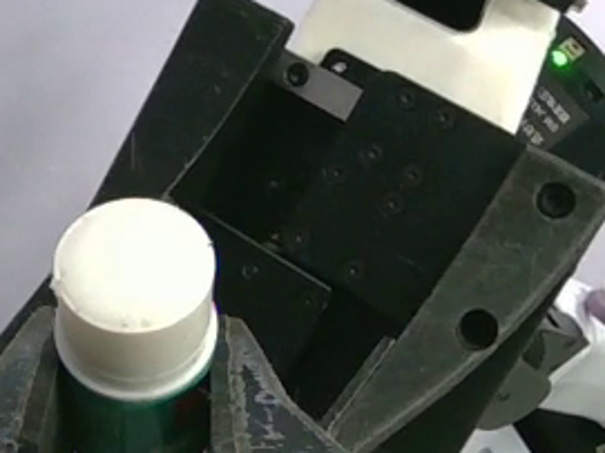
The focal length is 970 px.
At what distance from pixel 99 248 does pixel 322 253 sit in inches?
4.64

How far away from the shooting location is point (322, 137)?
230mm

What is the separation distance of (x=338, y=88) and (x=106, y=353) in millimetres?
134

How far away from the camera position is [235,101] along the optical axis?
8.50 inches

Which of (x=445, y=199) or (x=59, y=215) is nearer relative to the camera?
(x=445, y=199)

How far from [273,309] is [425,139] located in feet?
0.167

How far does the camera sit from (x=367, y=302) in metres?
0.219

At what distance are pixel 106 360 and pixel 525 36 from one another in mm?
161

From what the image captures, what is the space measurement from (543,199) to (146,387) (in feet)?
0.406

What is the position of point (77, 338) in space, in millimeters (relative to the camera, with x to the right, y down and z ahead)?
(-25, 12, 104)

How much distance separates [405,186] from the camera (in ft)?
0.719

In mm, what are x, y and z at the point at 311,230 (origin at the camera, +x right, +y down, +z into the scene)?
(1, 1, 221)

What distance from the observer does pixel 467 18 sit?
230 mm

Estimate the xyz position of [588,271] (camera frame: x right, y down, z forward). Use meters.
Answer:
(0.237, 0.037, 0.844)

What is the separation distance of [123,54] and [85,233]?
70.9cm

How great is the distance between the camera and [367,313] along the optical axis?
8.65 inches

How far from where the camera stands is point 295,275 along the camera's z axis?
21.9 centimetres

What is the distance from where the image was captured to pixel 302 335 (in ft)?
0.711

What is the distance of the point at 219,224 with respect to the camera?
0.222 metres
